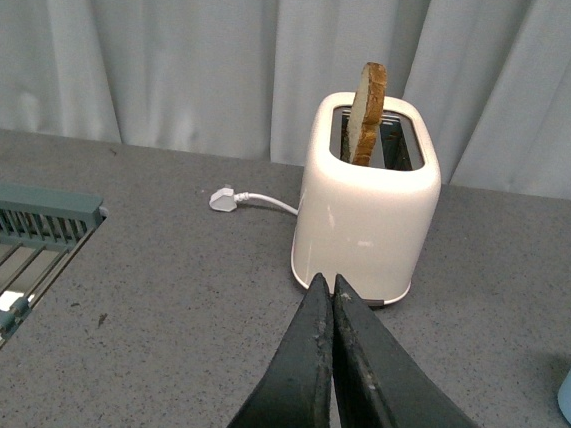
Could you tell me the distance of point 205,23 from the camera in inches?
22.55

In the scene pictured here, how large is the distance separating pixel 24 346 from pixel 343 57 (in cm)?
51.7

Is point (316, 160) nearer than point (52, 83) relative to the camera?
Yes

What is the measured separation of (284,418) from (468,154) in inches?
25.32

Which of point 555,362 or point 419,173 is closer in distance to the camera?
point 419,173

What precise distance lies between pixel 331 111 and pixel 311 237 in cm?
15.2

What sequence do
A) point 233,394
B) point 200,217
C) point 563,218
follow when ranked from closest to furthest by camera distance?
1. point 233,394
2. point 200,217
3. point 563,218

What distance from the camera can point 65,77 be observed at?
65.2cm

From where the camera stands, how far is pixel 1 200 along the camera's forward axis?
1.791ft

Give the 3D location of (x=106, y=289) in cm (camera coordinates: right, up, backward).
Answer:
(-19.8, -8.4, -44.0)

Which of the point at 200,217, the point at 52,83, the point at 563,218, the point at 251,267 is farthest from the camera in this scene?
the point at 52,83

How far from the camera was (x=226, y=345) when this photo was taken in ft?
1.277

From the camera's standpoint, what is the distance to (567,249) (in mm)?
549

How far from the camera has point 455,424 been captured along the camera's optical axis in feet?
0.188

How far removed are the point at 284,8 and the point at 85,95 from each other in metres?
0.366

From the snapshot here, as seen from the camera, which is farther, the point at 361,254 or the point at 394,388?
the point at 361,254

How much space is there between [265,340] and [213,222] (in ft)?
0.665

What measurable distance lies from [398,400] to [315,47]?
1.882 ft

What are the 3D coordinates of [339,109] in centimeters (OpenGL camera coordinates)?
(6.3, 12.2, -46.6)

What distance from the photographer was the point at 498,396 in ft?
1.198

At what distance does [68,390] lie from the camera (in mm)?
345

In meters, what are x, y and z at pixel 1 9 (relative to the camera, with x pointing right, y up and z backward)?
(-0.431, 0.310, -0.603)

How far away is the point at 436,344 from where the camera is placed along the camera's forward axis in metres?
0.408
